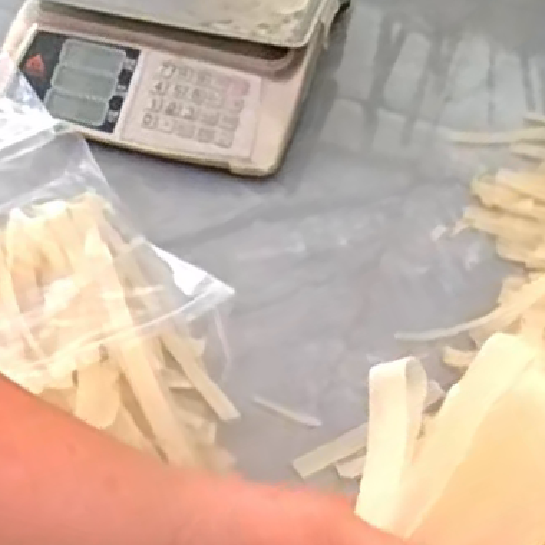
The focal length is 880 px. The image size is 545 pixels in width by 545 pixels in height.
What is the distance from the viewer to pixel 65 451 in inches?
12.03

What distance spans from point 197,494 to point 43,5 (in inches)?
30.18

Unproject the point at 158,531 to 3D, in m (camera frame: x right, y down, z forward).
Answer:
(-0.041, 0.092, 0.314)

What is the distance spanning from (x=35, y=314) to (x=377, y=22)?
0.777m

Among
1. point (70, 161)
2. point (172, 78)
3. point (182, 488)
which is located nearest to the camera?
point (182, 488)

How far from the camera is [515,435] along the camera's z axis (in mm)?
308

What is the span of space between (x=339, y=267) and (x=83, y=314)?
0.932ft

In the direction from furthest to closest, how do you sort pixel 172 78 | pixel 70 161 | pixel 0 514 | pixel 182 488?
pixel 172 78 → pixel 70 161 → pixel 182 488 → pixel 0 514

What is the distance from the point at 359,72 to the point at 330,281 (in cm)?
55.4

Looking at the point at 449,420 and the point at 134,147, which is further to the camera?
the point at 134,147

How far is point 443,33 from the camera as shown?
4.074 ft

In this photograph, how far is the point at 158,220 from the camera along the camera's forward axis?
2.929 feet

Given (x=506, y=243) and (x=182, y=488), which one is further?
(x=506, y=243)

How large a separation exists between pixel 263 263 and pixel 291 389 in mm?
137

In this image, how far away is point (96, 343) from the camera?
658 millimetres

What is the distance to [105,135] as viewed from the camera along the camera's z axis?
0.931 m

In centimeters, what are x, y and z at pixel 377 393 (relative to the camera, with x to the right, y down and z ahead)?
(4.3, 5.0, 37.0)

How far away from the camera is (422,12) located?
4.063ft

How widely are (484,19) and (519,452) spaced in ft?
3.361

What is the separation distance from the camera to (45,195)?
31.77 inches

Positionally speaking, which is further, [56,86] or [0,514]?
[56,86]

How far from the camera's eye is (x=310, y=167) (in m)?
0.965

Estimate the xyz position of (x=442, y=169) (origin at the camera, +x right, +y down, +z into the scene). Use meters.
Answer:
(0.177, -0.109, 0.945)
